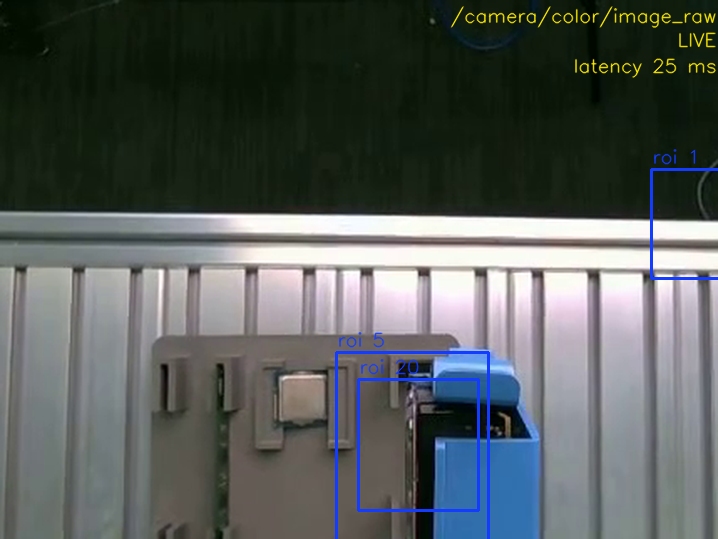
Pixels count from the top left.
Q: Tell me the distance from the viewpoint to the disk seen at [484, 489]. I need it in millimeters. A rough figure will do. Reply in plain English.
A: 118 mm from the camera.
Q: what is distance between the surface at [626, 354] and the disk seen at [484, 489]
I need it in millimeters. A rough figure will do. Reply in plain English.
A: About 366 mm, straight-line.
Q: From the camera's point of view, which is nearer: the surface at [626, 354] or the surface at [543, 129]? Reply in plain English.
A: Looks like the surface at [626, 354].
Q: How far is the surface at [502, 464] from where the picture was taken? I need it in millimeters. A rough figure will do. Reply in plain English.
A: Depth: 119 mm.
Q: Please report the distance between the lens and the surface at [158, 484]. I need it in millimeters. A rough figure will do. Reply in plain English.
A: Its depth is about 439 mm.
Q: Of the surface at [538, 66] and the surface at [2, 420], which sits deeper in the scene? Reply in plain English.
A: The surface at [538, 66] is the more distant one.
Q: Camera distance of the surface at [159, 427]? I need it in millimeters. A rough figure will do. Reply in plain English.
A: The surface at [159, 427] sits about 444 mm away.
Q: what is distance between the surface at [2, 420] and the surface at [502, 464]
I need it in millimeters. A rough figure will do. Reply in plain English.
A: 436 mm or so.
